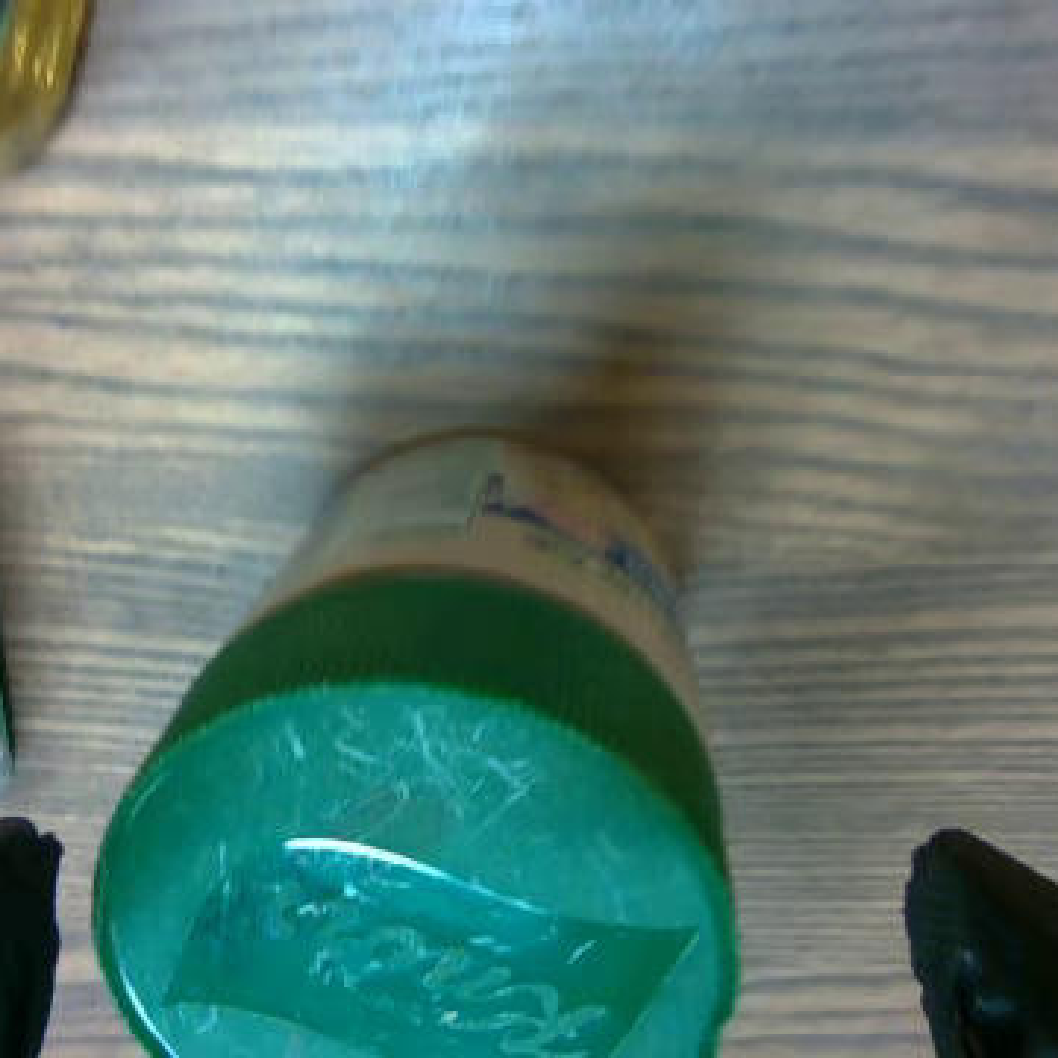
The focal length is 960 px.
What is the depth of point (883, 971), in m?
0.196
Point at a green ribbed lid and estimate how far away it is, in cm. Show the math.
Position in the image: (409, 880)
Edges: (116, 815), (718, 815)
Span in the image = 718 - 116 = 602 px
Physical span: about 5.7 cm
Depth = focal length * physical span / span in the image = 960 * 5.7 / 602 = 9.1 cm
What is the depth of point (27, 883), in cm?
8.5
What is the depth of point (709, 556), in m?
0.167
